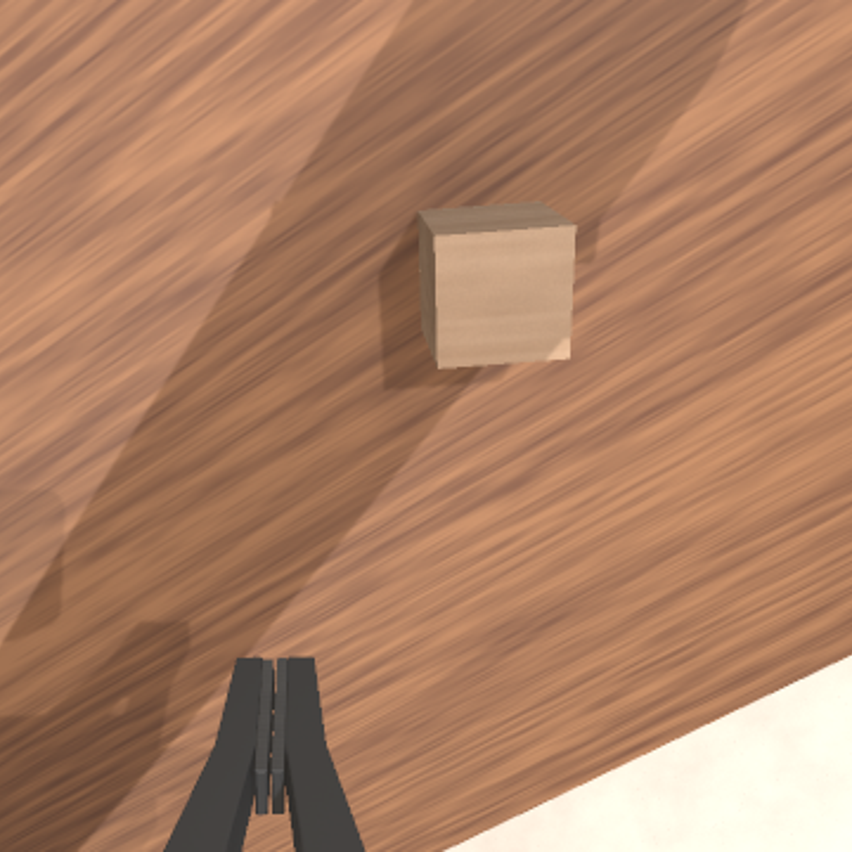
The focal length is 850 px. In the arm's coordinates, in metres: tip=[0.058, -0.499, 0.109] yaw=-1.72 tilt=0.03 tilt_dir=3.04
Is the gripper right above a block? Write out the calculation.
Block: pixel (495, 285)
Spot straight below the gripper: (287, 435)
Error right in the picture ≈ 0.058 m
Error up in the picture ≈ 0.061 m
Picture right, in the arm's axes = (cos(yaw), sin(yaw)) = (cos(-1.72), sin(-1.72)) = (-0.149, -0.989)
Picture up, in the arm's axes = (-sin(yaw), cos(yaw)) = (0.989, -0.149)
Move = error right * picture right + error up * picture up = 0.058 * (-0.149, -0.989) + 0.061 * (0.989, -0.149) = (0.052, -0.066) m
Target = tip + move = (0.058, -0.499) + (0.052, -0.066) = (0.110, -0.565) m
Length of the move = sqrt(0.052^2 + (-0.066)^2) = 0.084 m
Lined up (within 0.02 m)? 0.084 >= 0.02, so no
